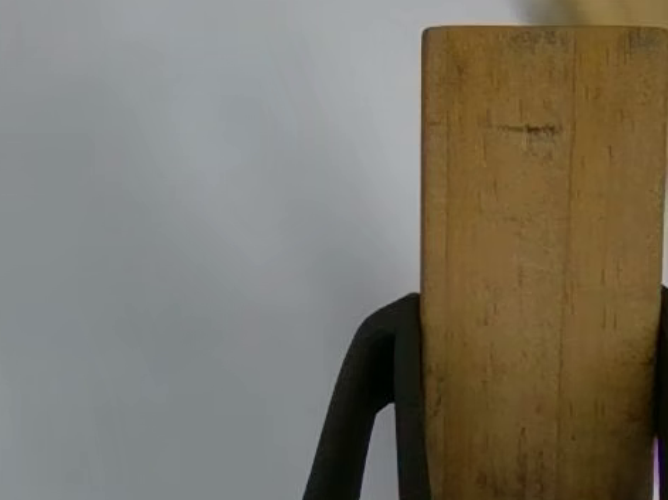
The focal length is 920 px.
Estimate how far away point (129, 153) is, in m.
0.253
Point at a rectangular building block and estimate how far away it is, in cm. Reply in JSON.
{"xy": [543, 261], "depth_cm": 12.0}
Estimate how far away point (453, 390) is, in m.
0.124
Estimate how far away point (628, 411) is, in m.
0.123
